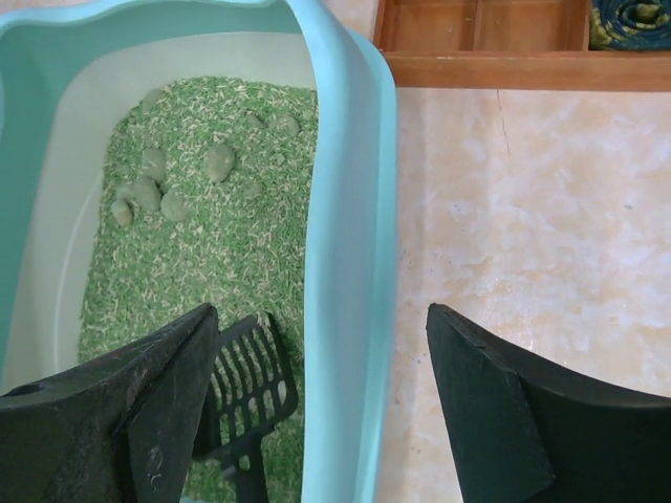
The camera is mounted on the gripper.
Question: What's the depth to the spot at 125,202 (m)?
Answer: I'd say 0.412 meters.

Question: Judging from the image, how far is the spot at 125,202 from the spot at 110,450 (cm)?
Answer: Around 38.8 centimeters, point to point.

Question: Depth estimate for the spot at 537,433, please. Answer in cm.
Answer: Estimated at 7.3 centimeters.

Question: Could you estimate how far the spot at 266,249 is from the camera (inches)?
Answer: The depth is 14.9 inches.

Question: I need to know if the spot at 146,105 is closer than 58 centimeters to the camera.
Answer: Yes

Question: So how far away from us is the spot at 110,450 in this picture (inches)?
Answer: Somewhere near 3.0 inches.

